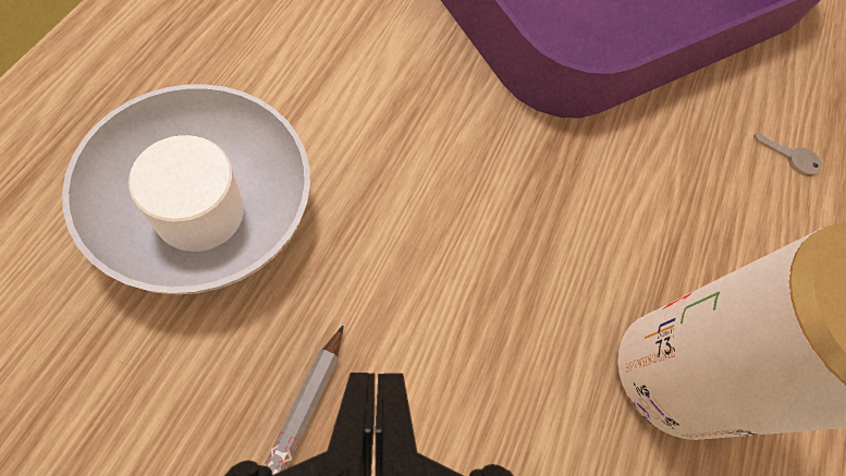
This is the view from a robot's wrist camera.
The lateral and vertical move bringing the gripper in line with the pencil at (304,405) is 3.7 cm to the left and 5.8 cm down.
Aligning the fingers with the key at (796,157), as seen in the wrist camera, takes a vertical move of 5.3 cm up.
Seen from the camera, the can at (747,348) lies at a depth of 18.7 cm.
